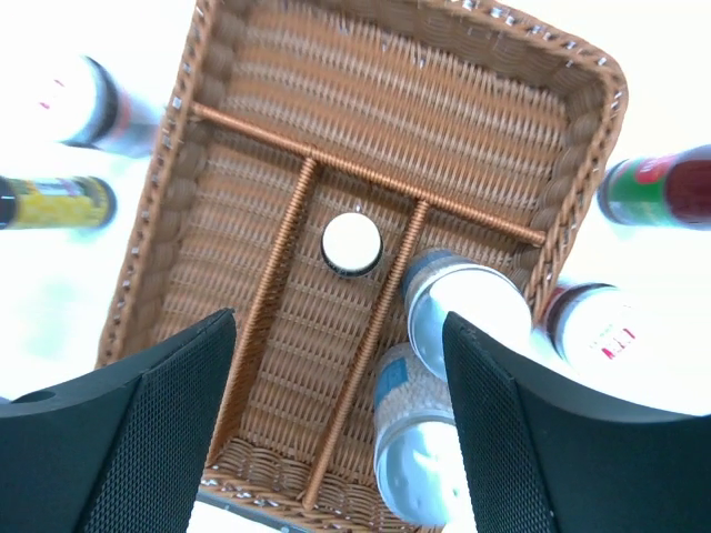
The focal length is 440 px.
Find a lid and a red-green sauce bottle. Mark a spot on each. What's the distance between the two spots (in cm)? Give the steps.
Lid: at (351, 243), depth ≈ 20.7 cm
Red-green sauce bottle: at (646, 191), depth ≈ 28.4 cm
Gap across the image ≈ 19.7 cm
Depth gap = 28.4 - 20.7 = 7.7 cm
Distance = √(gap across the image² + depth gap²) = √(19.7² + 7.7²) = 21.2 cm
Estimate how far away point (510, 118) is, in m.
0.334
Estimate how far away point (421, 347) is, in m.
0.214
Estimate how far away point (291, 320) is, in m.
0.372
